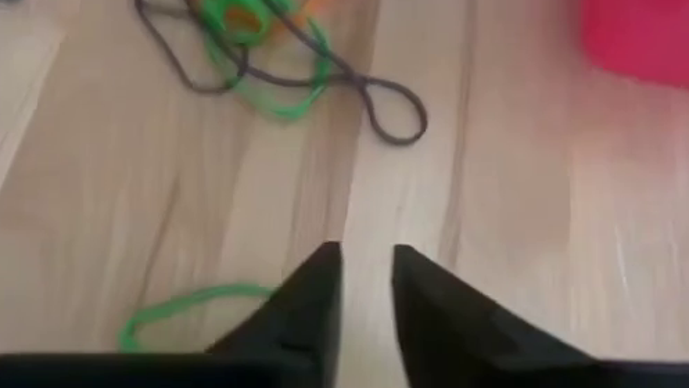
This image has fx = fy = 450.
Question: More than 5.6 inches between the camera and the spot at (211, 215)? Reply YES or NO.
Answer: YES

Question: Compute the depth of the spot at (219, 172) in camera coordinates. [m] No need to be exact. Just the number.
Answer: 0.18

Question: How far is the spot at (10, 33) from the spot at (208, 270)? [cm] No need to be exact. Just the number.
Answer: 14

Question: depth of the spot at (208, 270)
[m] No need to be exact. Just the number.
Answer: 0.17

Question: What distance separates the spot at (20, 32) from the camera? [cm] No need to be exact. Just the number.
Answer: 20

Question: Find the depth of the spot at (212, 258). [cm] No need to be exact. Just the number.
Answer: 17

